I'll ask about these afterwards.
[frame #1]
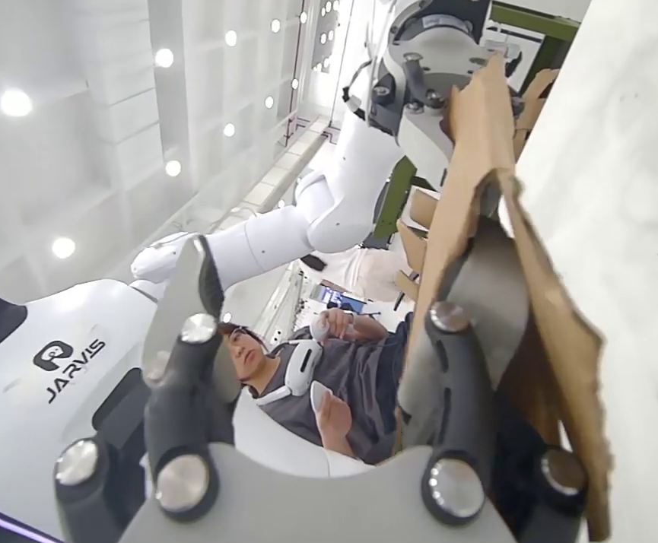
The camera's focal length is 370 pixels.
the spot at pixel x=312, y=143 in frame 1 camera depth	23.3 ft
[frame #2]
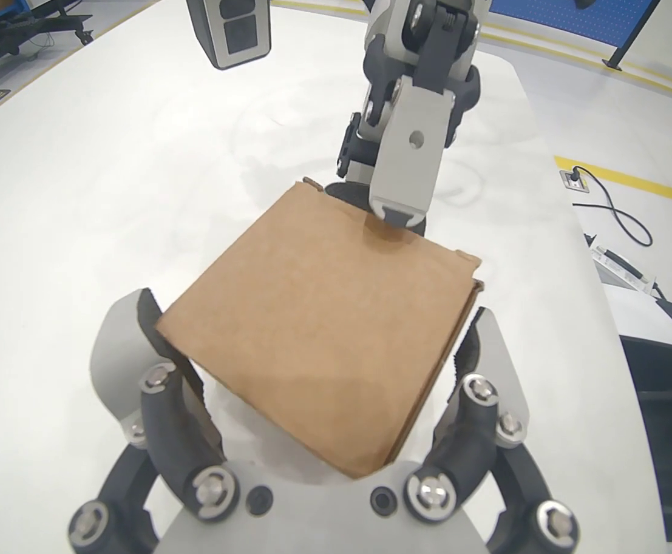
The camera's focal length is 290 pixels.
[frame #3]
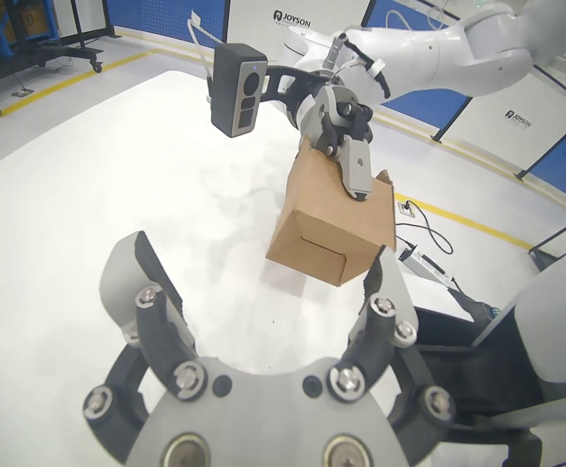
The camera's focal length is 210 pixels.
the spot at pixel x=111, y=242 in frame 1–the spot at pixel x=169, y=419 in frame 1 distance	19.2 ft
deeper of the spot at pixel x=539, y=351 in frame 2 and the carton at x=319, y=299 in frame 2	the spot at pixel x=539, y=351 in frame 2
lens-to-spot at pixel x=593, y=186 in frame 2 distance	4.5 ft
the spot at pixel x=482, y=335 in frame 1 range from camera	0.3 ft
